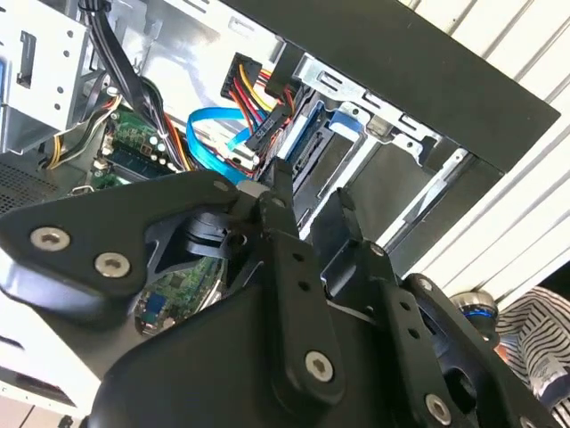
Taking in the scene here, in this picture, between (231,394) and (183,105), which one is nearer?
(231,394)

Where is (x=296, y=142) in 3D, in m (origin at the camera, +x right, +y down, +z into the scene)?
(0.007, -0.041, 0.211)

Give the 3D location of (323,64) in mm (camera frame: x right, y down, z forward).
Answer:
(19, -68, 164)

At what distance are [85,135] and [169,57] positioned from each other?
11.7 centimetres

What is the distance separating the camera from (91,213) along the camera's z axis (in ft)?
0.258

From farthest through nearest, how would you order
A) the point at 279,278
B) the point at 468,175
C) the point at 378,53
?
1. the point at 468,175
2. the point at 378,53
3. the point at 279,278

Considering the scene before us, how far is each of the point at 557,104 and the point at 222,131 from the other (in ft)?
1.051

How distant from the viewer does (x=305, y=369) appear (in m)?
0.064

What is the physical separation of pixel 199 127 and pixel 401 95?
0.238 m

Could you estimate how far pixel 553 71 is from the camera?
0.316m

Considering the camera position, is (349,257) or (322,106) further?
(322,106)

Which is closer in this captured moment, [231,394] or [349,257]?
[231,394]

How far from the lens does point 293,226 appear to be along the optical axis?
4.41 inches

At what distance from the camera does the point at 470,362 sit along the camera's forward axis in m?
0.096

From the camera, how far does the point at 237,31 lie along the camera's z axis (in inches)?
6.18

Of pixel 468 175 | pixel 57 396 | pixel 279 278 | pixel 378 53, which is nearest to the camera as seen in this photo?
pixel 279 278

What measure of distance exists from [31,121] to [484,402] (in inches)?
10.88

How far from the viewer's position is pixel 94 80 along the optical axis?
27.2 cm

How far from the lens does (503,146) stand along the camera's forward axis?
175 mm

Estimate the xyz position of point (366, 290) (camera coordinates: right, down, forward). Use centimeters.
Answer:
(2.5, 2.4, 10.8)

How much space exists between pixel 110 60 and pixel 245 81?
9.1 cm

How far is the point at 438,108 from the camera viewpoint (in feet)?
0.549

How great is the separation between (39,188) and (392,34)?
0.349 m
